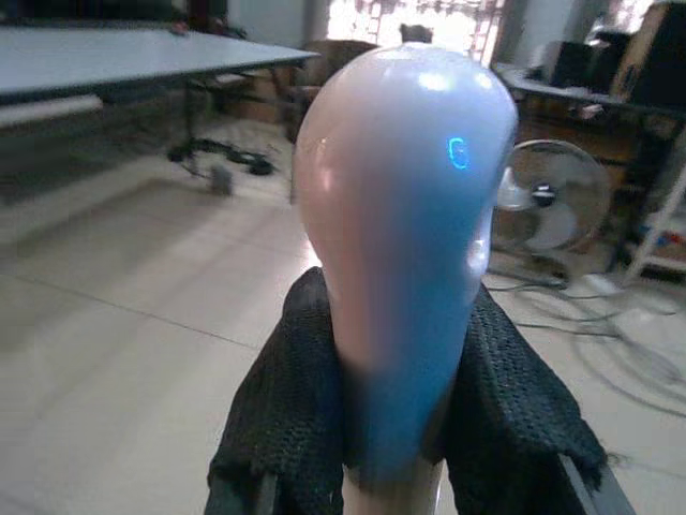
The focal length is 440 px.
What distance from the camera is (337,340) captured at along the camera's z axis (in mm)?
65

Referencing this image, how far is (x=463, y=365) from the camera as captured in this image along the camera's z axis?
0.067 m

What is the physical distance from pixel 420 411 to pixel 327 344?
17 mm

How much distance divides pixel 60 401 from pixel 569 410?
3.681 ft

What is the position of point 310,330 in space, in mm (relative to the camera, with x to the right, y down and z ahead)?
(-6, 11, 68)

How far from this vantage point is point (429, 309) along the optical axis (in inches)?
2.24

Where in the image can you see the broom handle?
(398, 268)

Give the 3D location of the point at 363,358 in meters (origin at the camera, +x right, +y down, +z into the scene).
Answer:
(0.002, 0.014, 0.061)

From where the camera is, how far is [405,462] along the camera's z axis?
7.2 cm

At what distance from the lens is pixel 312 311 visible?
0.232ft

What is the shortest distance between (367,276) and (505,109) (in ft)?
0.105

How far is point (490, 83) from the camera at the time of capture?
63 millimetres

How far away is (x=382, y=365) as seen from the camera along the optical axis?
0.061 m

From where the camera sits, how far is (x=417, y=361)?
6.0 centimetres
